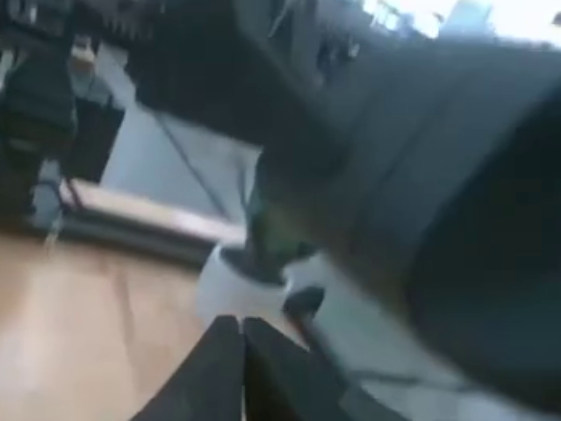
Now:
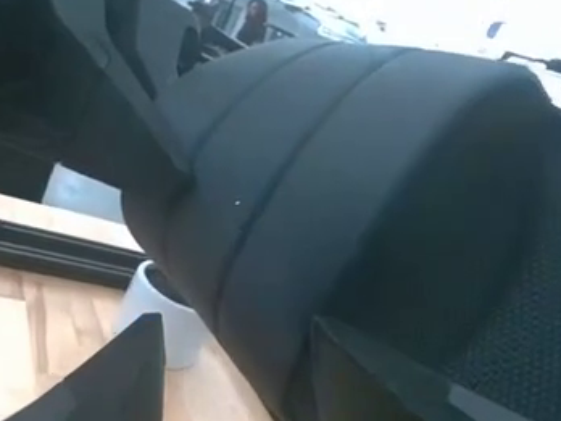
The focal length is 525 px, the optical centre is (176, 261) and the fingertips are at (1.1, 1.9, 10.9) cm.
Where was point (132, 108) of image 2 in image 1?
[296, 95]
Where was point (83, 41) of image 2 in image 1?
[262, 47]
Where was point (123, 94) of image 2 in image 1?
[289, 84]
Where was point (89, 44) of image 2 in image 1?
[267, 49]
